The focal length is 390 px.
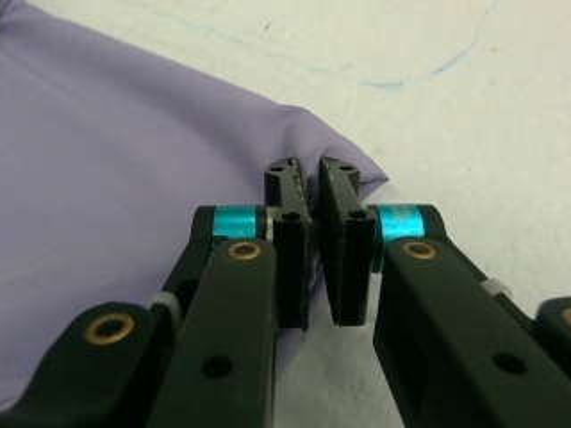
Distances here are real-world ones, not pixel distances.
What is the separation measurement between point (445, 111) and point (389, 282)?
83 mm

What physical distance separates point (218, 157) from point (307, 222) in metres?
0.055

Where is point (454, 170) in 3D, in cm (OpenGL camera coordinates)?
(5.2, 1.3, -12.0)

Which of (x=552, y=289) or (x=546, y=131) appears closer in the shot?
(x=552, y=289)

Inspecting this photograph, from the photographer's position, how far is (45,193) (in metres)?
0.126

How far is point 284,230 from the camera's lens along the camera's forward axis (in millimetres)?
80

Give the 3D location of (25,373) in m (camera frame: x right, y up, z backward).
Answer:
(-0.065, -0.040, -0.096)

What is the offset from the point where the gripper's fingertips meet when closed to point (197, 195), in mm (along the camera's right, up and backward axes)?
(-33, 12, -4)

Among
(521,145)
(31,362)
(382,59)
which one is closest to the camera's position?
(31,362)

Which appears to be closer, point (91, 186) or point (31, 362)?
point (31, 362)

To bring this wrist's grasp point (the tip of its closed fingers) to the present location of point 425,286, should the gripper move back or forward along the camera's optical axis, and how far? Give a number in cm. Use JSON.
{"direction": "back", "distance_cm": 5.0}

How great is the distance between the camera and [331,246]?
90 mm

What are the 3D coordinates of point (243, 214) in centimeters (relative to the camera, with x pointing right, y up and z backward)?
(-0.9, 0.0, -8.6)

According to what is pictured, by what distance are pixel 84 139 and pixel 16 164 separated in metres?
0.026

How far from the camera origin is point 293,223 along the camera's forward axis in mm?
79

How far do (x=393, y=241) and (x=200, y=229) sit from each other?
40 millimetres

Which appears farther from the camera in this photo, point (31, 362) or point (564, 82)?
point (564, 82)

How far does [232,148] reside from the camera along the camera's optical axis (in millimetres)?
124

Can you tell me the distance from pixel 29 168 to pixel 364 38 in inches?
5.23

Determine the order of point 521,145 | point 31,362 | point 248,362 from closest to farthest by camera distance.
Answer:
point 248,362, point 31,362, point 521,145

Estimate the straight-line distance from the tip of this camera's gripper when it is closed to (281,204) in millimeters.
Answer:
29

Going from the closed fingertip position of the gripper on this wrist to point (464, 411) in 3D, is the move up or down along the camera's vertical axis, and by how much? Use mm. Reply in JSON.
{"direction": "down", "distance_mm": 18}

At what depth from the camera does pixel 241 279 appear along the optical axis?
63 millimetres

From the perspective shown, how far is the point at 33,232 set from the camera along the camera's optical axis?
11.9 centimetres

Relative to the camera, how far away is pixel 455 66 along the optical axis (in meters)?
0.139

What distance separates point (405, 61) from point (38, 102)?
14.3cm

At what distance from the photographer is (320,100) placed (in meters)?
0.139
